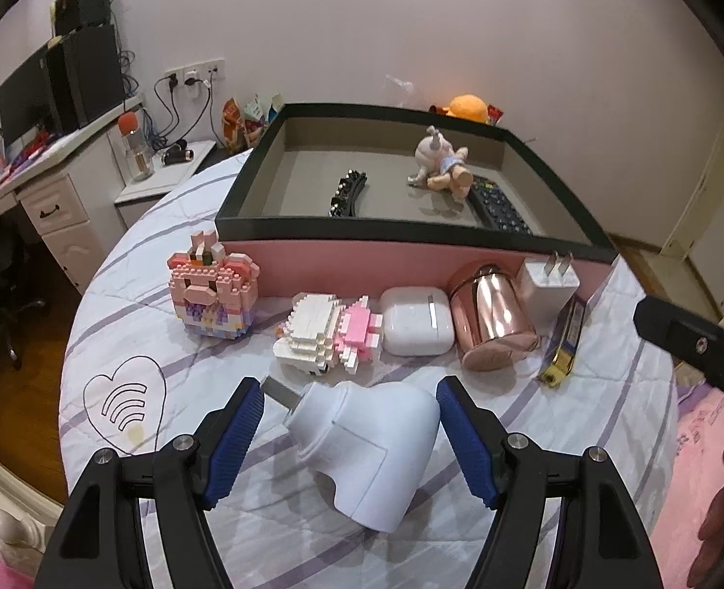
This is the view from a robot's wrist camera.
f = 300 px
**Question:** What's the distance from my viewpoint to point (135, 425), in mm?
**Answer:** About 118 mm.

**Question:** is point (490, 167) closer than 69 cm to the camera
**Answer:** Yes.

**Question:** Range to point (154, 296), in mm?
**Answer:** About 174 mm.

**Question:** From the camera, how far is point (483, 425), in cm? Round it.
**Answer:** About 8 cm.

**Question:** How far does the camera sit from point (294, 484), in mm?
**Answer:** About 116 mm.

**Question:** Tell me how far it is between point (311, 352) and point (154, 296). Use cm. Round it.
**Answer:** About 13 cm.

